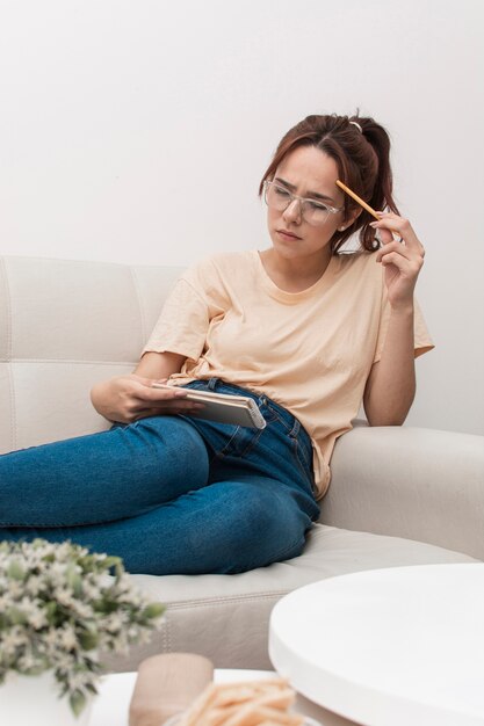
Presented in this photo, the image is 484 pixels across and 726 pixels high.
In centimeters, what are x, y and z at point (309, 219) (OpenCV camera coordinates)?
(13, -28, 188)

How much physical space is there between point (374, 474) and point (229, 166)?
95cm

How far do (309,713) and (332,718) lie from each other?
0.07 feet

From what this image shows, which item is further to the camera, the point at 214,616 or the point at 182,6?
the point at 182,6

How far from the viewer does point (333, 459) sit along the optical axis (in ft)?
6.11

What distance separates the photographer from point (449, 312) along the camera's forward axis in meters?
2.64

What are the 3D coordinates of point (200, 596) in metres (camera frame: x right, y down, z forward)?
(-0.06, 0.31, 1.30)

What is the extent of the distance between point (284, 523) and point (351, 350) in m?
0.49

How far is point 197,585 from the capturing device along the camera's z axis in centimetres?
134

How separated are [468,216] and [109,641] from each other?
2.17m

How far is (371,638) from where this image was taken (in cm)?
94

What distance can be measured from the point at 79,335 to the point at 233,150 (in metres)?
0.70

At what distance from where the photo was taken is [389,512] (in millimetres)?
1718

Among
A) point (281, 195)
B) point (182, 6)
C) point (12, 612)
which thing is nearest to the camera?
point (12, 612)

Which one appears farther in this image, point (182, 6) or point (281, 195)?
point (182, 6)

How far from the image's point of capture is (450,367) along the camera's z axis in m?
2.66

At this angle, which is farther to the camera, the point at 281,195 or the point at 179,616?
the point at 281,195

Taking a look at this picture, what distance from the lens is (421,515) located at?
65.3 inches

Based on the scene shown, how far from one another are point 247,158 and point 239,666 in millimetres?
1403

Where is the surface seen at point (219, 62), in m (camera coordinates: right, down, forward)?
(-0.05, -0.72, 2.31)

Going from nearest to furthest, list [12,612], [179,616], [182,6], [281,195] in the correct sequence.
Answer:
[12,612] → [179,616] → [281,195] → [182,6]

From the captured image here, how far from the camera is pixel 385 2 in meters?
2.52

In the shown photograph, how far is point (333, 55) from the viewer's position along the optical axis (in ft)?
8.07
